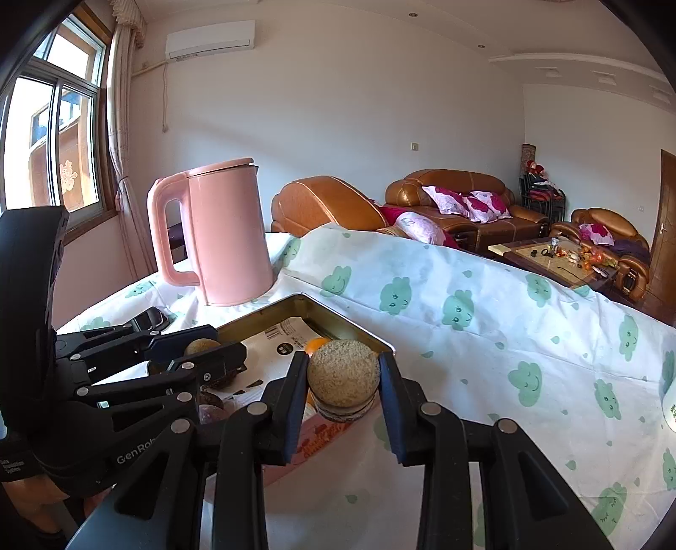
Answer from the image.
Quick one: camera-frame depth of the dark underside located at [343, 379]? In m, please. 0.103
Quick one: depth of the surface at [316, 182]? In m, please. 1.426
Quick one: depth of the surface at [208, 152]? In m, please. 1.894
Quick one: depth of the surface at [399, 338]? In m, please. 0.298
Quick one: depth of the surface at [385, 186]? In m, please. 2.676
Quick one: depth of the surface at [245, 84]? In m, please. 1.774
